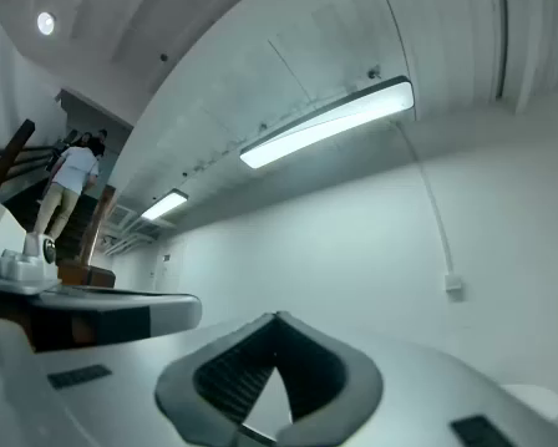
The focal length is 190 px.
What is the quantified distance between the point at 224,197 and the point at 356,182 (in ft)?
5.57

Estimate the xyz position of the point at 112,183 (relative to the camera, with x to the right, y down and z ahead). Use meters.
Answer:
(-2.033, -0.469, 1.821)

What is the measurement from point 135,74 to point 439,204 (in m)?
5.72

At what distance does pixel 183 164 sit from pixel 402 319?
2386 millimetres

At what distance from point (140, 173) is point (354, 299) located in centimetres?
272.4

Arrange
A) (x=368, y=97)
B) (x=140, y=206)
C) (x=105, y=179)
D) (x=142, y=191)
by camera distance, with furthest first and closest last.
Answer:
(x=105, y=179) → (x=140, y=206) → (x=142, y=191) → (x=368, y=97)

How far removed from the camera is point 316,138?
1106mm

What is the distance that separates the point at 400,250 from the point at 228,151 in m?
1.66

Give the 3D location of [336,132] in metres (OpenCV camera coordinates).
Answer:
(0.353, -0.552, 1.043)

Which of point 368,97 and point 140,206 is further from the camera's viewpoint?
point 140,206

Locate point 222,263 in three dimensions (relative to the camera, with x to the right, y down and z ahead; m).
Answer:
(-0.618, 0.439, 1.988)

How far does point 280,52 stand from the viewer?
899 mm

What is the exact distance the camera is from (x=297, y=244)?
152.0 cm

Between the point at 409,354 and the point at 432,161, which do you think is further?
the point at 432,161

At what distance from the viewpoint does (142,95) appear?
11.310 ft

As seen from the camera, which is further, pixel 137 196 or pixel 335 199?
pixel 137 196

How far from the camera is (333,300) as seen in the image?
3.910ft

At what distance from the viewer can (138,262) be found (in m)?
3.83

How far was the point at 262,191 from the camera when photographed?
6.659 feet

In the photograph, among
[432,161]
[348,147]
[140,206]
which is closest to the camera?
[432,161]

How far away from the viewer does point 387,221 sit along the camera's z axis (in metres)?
1.16

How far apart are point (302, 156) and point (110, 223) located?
4075 millimetres

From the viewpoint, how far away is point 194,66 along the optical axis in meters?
0.79
